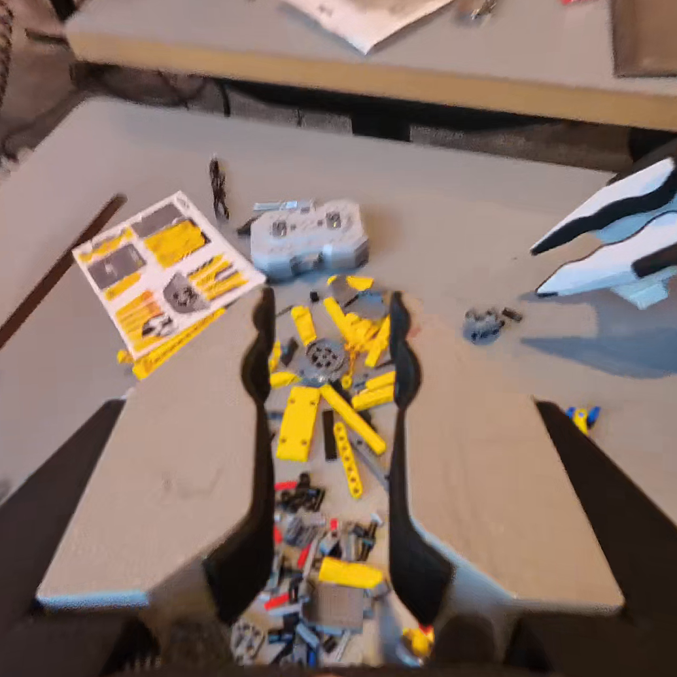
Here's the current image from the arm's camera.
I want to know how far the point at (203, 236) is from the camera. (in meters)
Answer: I'd say 0.526m.
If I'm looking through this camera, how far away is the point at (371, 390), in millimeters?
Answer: Approximately 400mm.
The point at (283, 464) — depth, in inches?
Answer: Looks like 15.1in.
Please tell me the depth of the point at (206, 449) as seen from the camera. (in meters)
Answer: The point at (206, 449) sits about 0.083m away.
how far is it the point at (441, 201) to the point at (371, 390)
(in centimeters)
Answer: The distance is about 22.0cm.
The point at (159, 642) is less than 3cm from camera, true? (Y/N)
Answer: N
